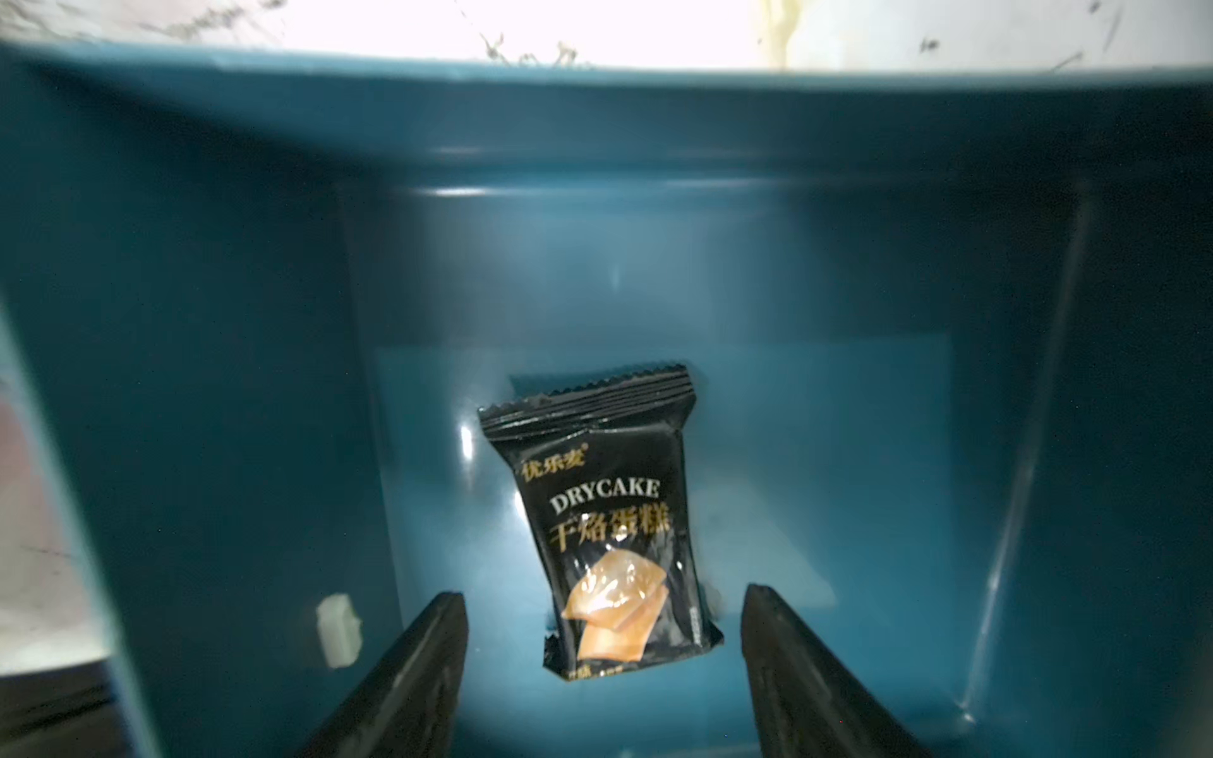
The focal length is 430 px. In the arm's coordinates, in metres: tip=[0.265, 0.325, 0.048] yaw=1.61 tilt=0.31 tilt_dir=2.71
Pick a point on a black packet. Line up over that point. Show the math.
Black packet: pixel (587, 443)
Where the gripper would land: (594, 567)
Gap right in the picture: about -0.002 m
Gap up in the picture: about 0.031 m
Picture right, in the arm's axes = (cos(yaw), sin(yaw)) = (cos(1.61), sin(1.61)) = (-0.039, 0.999)
Picture up, in the arm's axes = (-sin(yaw), cos(yaw)) = (-0.999, -0.039)
Move = gap right * picture right + gap up * picture up = -0.002 * (-0.039, 0.999) + 0.031 * (-0.999, -0.039) = (-0.031, -0.003) m
Goal = tip + move = (0.265, 0.325) + (-0.031, -0.003) = (0.234, 0.322) m
Length of the move = sqrt((-0.031)^2 + (-0.003)^2) = 0.031 m
Lined up before moving (within 0.02 m)? 0.031 >= 0.02, so no
